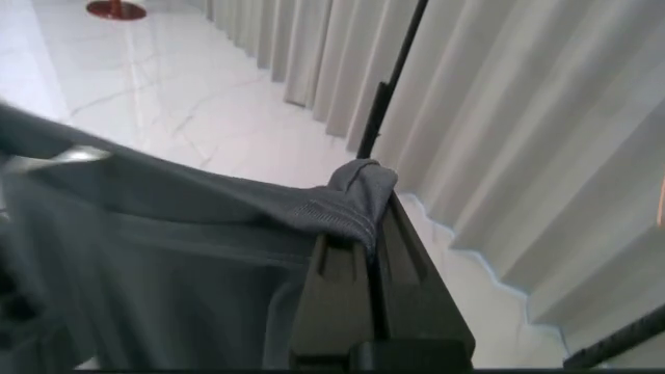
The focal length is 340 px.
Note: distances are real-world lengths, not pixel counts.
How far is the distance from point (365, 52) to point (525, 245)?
1.134m

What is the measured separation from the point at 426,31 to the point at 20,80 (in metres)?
2.056

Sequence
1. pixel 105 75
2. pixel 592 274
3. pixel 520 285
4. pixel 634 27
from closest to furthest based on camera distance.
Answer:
pixel 634 27
pixel 592 274
pixel 520 285
pixel 105 75

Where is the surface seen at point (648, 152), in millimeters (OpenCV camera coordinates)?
(918, -98, 949)

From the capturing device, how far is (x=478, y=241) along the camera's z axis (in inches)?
57.93

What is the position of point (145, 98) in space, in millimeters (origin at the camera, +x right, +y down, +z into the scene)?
(-1023, -493, 1863)

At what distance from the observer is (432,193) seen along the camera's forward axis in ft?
5.282

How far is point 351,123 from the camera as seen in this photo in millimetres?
1856

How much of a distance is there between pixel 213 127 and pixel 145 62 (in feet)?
2.638

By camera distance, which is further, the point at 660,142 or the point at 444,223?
the point at 444,223

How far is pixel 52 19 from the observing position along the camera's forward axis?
7.585ft

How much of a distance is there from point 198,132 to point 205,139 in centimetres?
6.7

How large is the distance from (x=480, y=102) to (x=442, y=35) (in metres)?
0.316

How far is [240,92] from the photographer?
212.0 cm

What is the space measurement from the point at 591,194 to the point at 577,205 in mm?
56

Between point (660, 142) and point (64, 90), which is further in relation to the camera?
point (64, 90)

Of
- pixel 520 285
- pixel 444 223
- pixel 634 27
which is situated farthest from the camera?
pixel 444 223

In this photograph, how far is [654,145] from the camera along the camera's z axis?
0.935m

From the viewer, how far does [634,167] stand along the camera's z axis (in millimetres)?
983

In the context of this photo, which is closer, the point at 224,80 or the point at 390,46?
the point at 390,46

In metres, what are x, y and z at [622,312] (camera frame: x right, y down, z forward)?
(0.960, 0.412, 1.078)

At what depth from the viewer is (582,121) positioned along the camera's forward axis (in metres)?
1.057

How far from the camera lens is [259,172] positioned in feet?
5.318
